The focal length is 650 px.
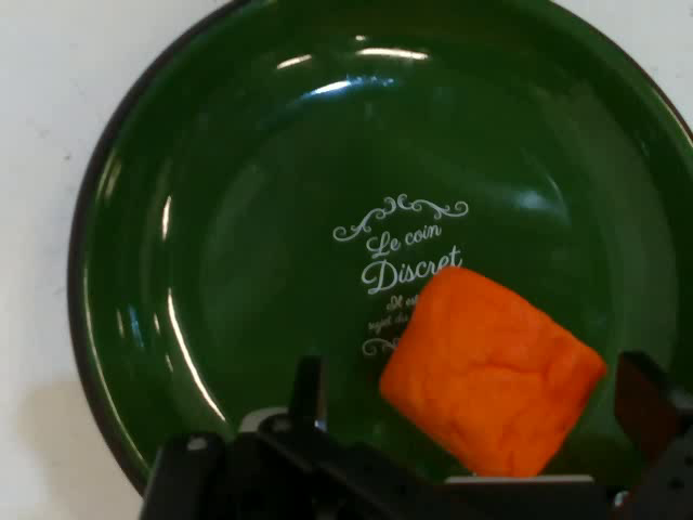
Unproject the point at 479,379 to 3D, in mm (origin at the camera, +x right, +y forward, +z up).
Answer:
(37, 183, -34)

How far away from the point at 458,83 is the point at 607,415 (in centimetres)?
13.5

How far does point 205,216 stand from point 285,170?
0.114 feet

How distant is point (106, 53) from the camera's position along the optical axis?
0.851ft

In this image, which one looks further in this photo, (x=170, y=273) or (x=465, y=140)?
(x=465, y=140)

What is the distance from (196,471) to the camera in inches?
4.41

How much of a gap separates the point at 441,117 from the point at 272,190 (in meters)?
0.072

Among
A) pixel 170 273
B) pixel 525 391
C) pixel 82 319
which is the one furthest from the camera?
pixel 170 273

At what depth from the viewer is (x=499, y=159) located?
25.6cm

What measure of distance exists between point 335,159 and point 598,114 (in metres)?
0.100

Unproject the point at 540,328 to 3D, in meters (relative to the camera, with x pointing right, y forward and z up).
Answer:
(0.054, 0.185, -0.020)

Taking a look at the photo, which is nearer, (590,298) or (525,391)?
(525,391)

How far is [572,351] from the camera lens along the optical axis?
0.186 m

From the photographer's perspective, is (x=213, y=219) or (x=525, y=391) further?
(x=213, y=219)

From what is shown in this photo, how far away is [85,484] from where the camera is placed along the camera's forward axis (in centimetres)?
21.9

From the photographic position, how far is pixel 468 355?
184mm

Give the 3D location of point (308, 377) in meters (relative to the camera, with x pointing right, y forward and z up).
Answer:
(-0.009, 0.157, -0.028)

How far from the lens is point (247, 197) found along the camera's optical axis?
0.244 meters

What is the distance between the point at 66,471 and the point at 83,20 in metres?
0.172

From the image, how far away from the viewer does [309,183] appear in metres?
0.248

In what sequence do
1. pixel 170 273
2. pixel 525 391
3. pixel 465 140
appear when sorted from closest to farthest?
pixel 525 391
pixel 170 273
pixel 465 140

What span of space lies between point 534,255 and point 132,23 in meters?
0.182

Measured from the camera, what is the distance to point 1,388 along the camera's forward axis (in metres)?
0.225
